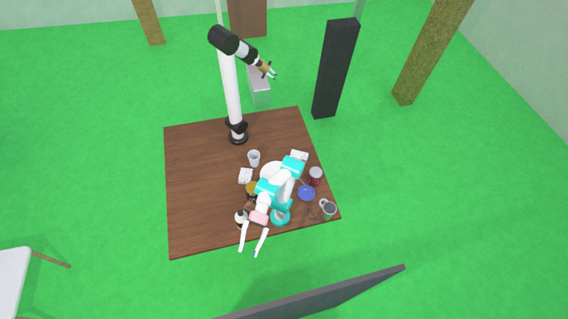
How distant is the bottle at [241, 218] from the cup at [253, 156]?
0.43 meters

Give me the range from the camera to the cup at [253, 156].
1.67 meters

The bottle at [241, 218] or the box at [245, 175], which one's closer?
the bottle

